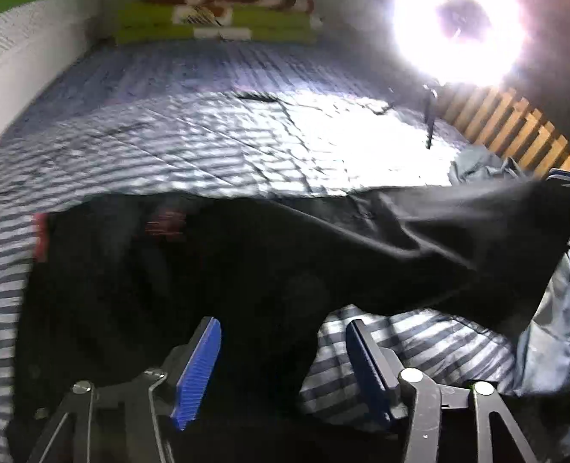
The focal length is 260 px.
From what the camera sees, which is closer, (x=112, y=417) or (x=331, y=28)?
(x=112, y=417)

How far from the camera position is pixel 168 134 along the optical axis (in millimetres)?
375

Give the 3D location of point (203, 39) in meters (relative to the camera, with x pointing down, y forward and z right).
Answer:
(-0.769, 0.806, -0.316)

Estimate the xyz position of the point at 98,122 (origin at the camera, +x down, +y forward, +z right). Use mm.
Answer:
(-218, 381, -352)

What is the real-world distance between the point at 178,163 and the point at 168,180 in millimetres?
36

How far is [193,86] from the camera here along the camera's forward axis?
51.1 centimetres

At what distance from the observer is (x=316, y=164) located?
38.3 centimetres

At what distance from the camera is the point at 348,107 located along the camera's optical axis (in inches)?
21.57

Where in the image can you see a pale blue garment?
(559, 338)

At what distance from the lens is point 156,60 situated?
0.631 metres

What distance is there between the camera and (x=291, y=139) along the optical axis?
16.16 inches

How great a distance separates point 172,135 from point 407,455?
44.4cm

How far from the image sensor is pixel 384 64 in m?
0.869

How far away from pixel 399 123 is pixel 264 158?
0.395 meters

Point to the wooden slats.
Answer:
(513,121)

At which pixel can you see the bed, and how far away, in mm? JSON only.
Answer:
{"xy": [196, 132], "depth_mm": 387}

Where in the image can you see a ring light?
[458, 21]

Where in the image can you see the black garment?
[238, 269]

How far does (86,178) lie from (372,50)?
1.121 metres

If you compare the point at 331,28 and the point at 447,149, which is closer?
the point at 447,149

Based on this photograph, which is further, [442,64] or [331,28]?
[331,28]

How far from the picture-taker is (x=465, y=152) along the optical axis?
47.7 centimetres
